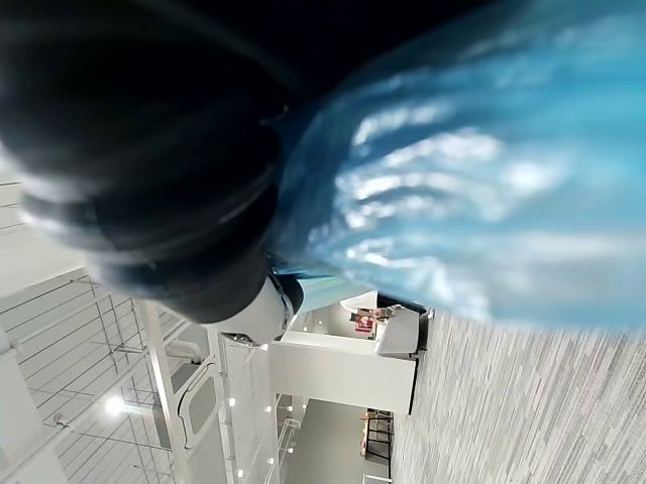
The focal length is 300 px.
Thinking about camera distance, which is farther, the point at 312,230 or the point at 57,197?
the point at 312,230

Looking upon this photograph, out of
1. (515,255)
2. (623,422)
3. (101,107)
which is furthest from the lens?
(623,422)

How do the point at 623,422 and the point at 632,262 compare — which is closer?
the point at 632,262

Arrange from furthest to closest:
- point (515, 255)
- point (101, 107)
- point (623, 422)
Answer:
point (623, 422), point (515, 255), point (101, 107)

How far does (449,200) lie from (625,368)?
1232 mm

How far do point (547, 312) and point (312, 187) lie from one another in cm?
6.1

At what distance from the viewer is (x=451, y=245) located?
88mm

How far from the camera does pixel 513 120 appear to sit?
0.197ft

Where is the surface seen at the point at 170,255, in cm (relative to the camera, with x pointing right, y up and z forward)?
(-3.0, 0.0, 6.3)

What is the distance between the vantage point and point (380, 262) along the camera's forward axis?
0.316 ft

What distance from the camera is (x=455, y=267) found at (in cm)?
8.7

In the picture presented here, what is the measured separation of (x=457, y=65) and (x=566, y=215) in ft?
0.13

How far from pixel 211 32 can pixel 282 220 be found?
4.0 centimetres

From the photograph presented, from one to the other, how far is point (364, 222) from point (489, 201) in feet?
0.12

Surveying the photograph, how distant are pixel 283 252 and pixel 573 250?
0.221ft

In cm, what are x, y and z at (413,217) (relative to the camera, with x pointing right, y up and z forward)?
(2.8, 1.0, 8.4)

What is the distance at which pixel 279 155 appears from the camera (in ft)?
0.20

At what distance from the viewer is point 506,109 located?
60 millimetres

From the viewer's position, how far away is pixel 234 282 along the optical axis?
0.09m

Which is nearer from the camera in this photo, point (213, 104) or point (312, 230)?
point (213, 104)

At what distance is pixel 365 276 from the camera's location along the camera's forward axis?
0.10m

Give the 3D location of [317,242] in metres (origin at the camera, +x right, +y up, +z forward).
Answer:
(0.001, 0.003, 0.085)

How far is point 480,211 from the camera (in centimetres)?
7.3
